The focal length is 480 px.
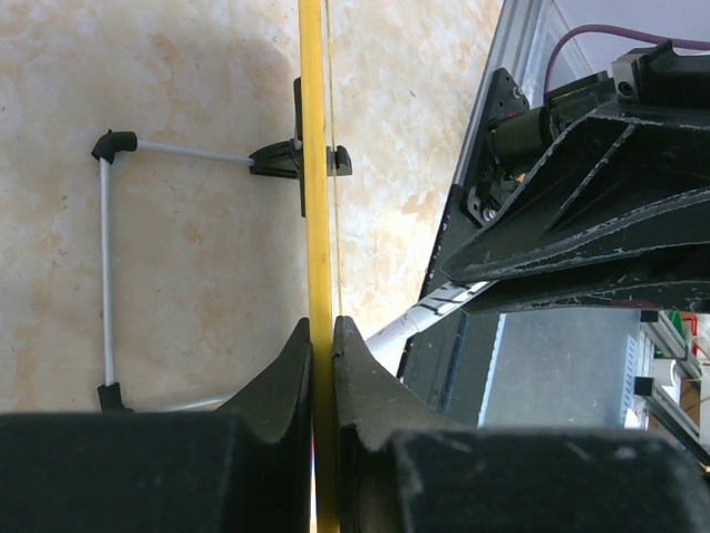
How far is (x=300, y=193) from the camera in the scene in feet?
1.141

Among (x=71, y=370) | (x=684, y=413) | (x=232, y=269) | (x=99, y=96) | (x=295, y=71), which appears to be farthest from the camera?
(x=684, y=413)

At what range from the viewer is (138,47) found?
272 millimetres

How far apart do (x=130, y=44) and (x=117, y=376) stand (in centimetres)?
18.9

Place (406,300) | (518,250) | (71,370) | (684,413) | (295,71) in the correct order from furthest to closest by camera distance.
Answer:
1. (684,413)
2. (406,300)
3. (295,71)
4. (71,370)
5. (518,250)

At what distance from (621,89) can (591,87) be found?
28.8cm

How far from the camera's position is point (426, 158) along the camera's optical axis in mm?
461

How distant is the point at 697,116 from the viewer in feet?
0.516

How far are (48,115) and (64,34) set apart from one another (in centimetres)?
4.7

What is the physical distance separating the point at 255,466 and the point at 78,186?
0.255 m

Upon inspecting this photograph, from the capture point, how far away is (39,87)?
9.22 inches

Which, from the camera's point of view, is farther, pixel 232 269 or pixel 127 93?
pixel 232 269

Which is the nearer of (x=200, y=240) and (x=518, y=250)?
(x=518, y=250)

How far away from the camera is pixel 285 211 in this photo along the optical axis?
13.30 inches

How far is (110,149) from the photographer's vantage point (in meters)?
0.255

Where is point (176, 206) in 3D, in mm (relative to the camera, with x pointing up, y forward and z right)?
(36, 281, -107)

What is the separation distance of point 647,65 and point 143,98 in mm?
247

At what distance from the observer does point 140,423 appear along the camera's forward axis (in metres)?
0.033

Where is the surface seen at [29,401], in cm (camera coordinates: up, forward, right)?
(-6.5, 22.0, -15.6)

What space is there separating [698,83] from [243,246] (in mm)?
243

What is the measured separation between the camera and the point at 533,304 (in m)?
0.175

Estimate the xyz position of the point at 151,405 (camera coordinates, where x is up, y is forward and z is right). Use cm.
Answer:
(-7.7, 26.1, -11.4)

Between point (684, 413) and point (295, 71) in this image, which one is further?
point (684, 413)
